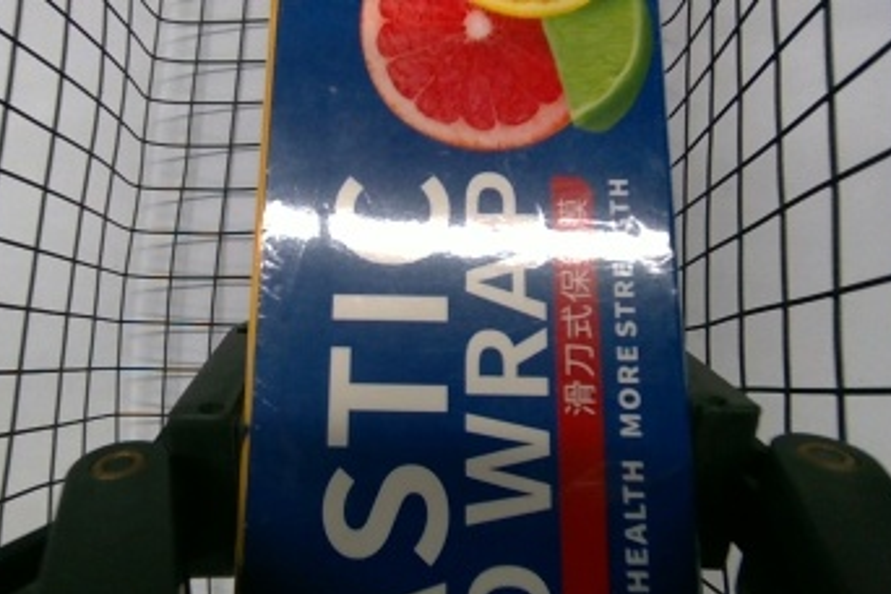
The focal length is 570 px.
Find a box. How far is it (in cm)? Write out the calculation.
Location: (465, 261)
Edge pixels: (254, 312), (678, 312)
Apparent size = 678 - 254 = 424 px
Physical size: about 5.2 cm
Depth = focal length * physical size / apparent size = 570 * 5.2 / 424 = 7.0 cm
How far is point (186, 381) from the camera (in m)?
0.161
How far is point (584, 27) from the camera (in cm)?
7.3
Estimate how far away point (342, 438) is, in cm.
6.7
